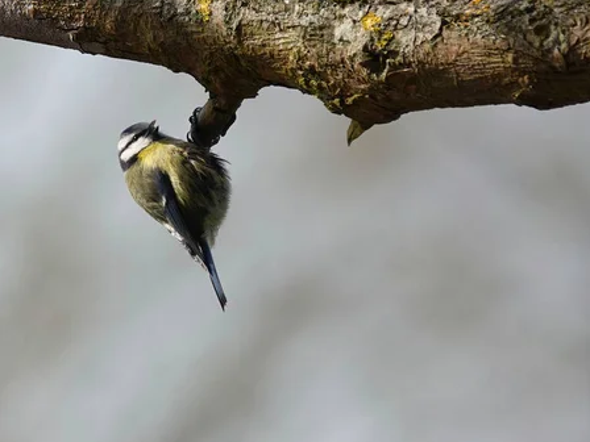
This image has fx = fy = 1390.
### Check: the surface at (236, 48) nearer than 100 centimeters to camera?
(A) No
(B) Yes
B

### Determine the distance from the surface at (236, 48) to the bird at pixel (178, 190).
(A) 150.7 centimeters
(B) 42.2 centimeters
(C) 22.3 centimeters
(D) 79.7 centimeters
C

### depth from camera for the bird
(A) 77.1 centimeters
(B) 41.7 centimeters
A

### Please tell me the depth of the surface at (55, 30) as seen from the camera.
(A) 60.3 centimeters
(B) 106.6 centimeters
A

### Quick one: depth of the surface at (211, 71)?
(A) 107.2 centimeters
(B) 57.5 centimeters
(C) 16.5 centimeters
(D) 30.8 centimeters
B

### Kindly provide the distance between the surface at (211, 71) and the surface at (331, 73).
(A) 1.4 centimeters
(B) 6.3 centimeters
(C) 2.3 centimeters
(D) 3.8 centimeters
B

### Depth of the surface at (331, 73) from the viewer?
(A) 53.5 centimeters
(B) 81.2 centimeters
A

